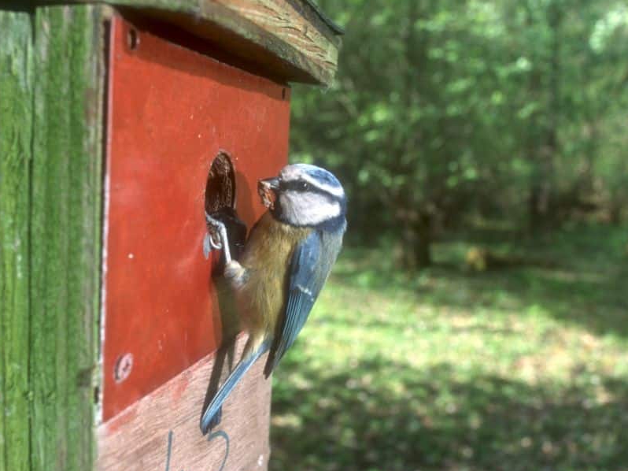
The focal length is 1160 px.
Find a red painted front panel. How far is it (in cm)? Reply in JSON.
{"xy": [171, 198], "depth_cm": 40.9}
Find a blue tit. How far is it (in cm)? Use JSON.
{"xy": [282, 265], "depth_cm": 48.4}
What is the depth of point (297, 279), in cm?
48.3
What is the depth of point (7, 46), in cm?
35.7
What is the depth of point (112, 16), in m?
0.35
